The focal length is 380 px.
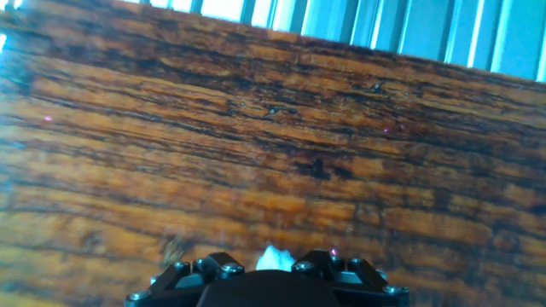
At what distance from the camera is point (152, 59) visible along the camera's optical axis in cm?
29.9

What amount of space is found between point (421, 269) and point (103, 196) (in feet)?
0.819

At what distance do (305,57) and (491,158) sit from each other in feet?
0.547

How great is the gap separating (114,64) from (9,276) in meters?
0.177

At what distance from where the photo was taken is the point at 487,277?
30.1 cm

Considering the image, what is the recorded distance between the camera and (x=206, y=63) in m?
0.300

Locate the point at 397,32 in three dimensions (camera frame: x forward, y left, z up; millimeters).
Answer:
(309, -98, 94)

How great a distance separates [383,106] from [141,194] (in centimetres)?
19.9

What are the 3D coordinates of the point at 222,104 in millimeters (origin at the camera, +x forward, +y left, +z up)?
(299, 41, 35)

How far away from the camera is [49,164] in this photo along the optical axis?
0.292m

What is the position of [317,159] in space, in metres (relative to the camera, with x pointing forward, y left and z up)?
(0.300, -0.033, -0.008)

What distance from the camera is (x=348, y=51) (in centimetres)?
30.5

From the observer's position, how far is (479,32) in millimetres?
311

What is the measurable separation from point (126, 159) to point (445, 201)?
249mm

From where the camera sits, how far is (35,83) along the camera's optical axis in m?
0.294

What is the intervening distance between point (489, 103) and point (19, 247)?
378mm

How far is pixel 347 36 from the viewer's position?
0.307m

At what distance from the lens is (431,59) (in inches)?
12.15
